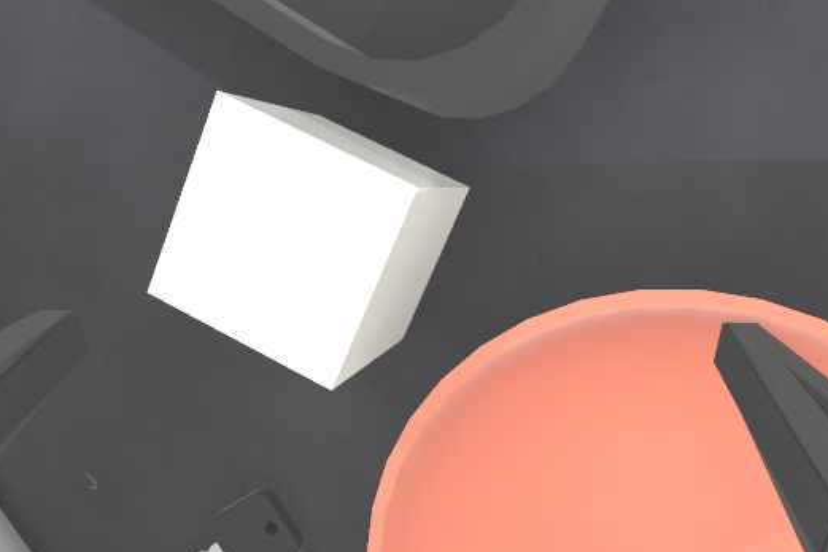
My camera shows point <695, 543>; should I move up or down in this frame to point straight at it?
[1] up
[2] down
-> 2
If you want to line up with the block at <304, 237>, is it a left or a right move?
[1] left
[2] right
-> 1
Check whether point <711, 11> lies right of the TCP.
[1] Yes
[2] No
-> 1
How far are you from point <658, 236>? Measure from the fingertips.
[1] 4.5 centimeters
[2] 8.2 centimeters
-> 2
